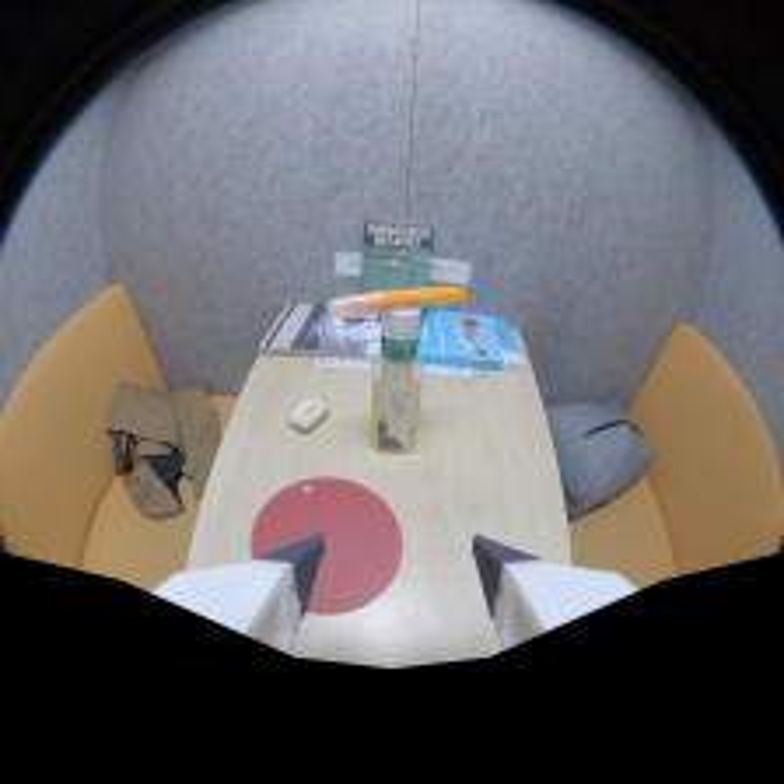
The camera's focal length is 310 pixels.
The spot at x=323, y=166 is 35.5 centimetres above the table.
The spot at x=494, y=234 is 22.7 centimetres above the table.
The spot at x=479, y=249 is 18.6 centimetres above the table.
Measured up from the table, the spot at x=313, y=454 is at 0.0 centimetres.
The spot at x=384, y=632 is 0.0 centimetres above the table.
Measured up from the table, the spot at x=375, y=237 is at 19.8 centimetres.
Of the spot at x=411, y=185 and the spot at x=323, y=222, the spot at x=323, y=222 is lower.
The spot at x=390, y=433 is 4.6 centimetres above the table.
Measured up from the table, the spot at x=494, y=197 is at 31.1 centimetres.
